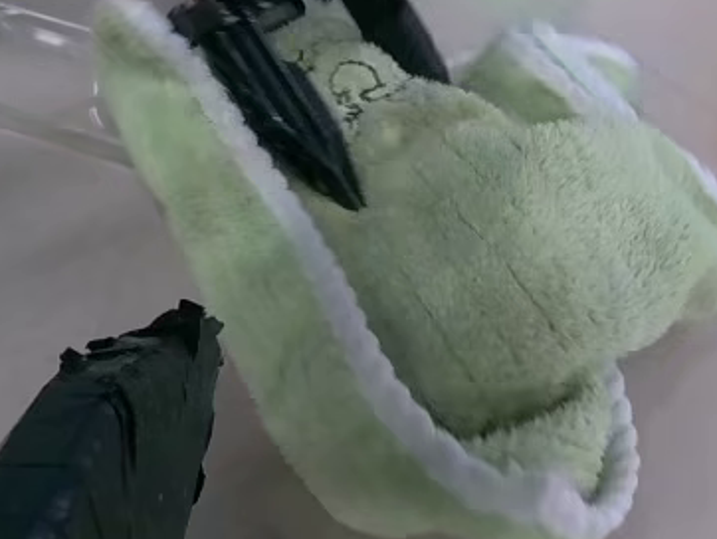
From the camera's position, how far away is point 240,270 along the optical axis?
0.581 ft

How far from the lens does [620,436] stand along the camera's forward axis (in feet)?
0.55

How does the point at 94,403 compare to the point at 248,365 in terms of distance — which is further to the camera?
the point at 248,365

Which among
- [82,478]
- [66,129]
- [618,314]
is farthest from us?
[66,129]

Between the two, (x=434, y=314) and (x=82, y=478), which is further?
(x=434, y=314)

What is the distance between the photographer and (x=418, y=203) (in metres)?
0.18

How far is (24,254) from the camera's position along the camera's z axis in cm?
21.0

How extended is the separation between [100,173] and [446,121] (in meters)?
0.10

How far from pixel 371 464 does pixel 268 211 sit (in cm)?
5.9

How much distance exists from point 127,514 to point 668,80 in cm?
35.0

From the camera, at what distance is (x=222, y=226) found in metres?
0.18

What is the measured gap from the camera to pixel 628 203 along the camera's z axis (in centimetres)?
17.6

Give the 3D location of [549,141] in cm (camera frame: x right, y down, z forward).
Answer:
(4.5, -3.0, 18.1)

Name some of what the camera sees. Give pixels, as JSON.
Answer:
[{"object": "clear shell", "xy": [0, 52]}]

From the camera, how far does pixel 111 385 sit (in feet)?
0.25

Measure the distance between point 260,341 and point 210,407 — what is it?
2.76 inches

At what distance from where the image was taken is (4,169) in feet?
0.75

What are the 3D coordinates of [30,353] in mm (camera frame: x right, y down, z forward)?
(-78, 20, 191)
